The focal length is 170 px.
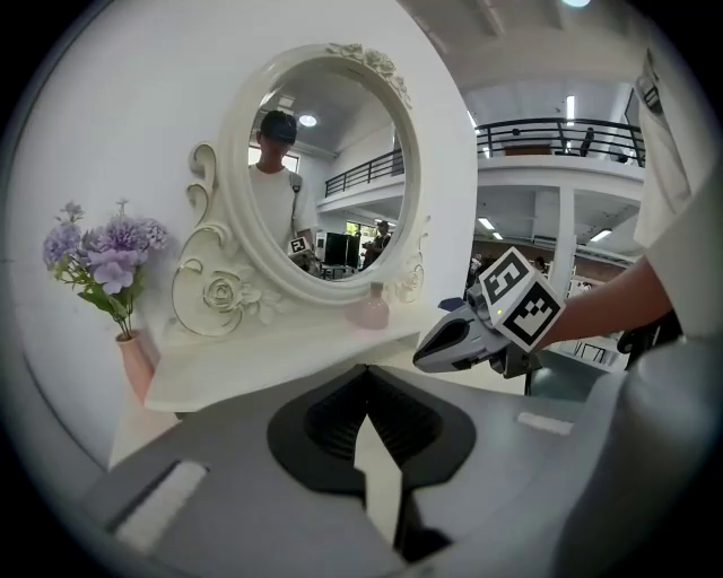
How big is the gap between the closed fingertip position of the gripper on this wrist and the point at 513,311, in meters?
0.134

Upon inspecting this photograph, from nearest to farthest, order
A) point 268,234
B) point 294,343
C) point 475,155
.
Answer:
point 268,234 → point 294,343 → point 475,155

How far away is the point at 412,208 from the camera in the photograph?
49.0 centimetres

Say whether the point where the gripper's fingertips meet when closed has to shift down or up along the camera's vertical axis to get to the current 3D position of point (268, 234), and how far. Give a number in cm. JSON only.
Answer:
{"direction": "up", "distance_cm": 14.1}

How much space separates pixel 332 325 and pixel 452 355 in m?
0.268

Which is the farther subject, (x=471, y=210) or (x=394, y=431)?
(x=471, y=210)

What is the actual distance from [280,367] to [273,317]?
106 mm

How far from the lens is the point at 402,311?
0.538 metres

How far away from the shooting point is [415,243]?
51.6 cm

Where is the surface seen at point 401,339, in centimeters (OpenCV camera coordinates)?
(11.8, 16.2, 50.9)

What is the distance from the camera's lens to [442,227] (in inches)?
25.16

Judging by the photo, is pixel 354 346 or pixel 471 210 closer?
pixel 354 346

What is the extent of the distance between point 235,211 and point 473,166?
131.7 cm

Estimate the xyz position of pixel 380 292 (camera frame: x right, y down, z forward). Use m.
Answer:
(0.040, 0.014, 0.405)

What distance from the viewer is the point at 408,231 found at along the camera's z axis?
48.9 cm

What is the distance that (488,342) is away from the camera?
161mm

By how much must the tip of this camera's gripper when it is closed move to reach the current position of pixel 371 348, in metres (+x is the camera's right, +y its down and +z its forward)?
(0.007, 0.071, 0.224)

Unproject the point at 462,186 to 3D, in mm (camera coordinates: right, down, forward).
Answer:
(520, -528, 747)

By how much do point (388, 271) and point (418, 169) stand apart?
341 mm

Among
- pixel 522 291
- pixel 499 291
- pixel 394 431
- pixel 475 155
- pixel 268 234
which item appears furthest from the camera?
pixel 475 155

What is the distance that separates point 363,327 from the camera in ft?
1.290

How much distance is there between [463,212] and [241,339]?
3.524ft

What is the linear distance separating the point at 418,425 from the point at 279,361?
0.243m

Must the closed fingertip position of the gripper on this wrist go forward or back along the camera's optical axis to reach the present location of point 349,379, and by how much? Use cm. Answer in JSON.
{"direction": "back", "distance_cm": 2.4}

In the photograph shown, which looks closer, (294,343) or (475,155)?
(294,343)

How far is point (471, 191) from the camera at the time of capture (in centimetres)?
87.9

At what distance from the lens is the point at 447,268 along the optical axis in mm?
788
